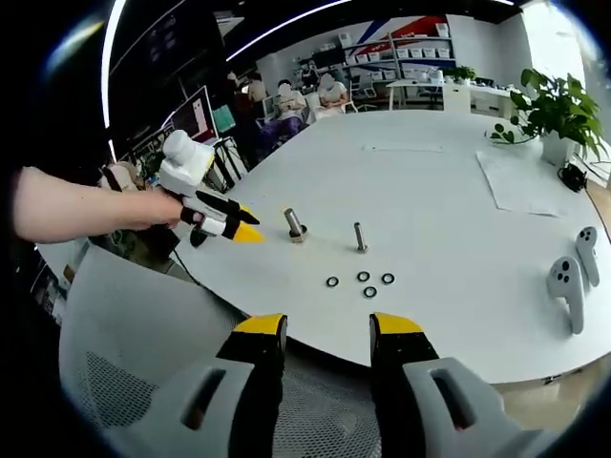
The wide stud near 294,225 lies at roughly 36.6 centimeters from the camera.
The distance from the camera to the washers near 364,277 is 29.1 centimeters.
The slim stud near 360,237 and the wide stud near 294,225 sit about 12.6 centimeters from each other.
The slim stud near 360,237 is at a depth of 30.5 centimeters.
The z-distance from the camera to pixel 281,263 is 36.0 centimeters.
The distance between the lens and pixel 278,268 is 35.3 centimeters.
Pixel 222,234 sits 25.9 centimeters from the camera.
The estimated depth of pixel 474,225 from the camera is 28.6 centimeters.
